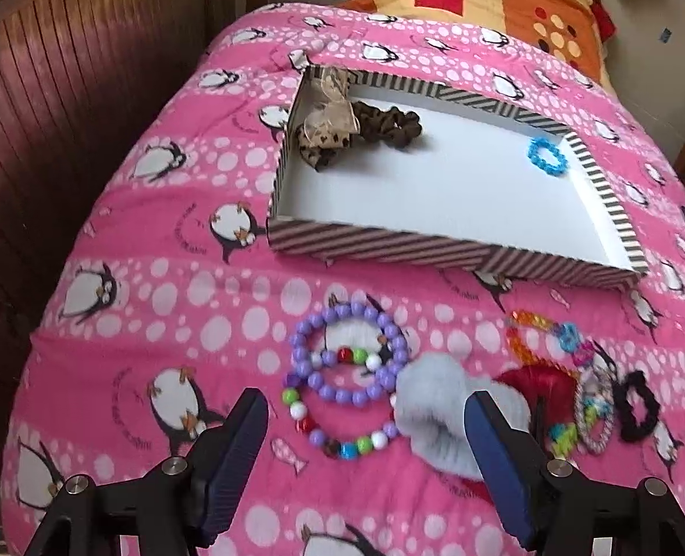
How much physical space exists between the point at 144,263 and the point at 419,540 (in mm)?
250

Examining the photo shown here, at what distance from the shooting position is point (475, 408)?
0.328ft

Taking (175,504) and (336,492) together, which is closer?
(175,504)

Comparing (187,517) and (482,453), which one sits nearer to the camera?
(187,517)

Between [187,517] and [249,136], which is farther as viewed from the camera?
[249,136]

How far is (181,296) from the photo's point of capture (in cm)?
21.8

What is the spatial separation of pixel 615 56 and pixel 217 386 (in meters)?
1.133

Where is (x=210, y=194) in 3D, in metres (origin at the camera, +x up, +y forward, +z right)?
(0.067, 0.267, -0.105)

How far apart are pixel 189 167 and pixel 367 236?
0.172 meters

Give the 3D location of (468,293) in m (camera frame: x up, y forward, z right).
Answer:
(-0.010, 0.248, 0.090)

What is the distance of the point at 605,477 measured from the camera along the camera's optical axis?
177mm

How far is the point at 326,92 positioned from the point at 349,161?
0.076 meters

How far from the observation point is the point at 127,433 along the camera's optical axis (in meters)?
0.167

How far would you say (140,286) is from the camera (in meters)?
0.217

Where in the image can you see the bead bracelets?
(346,373)

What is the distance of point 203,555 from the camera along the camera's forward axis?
0.455 feet

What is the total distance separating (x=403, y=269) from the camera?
0.250 metres

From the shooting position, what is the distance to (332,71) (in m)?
0.317
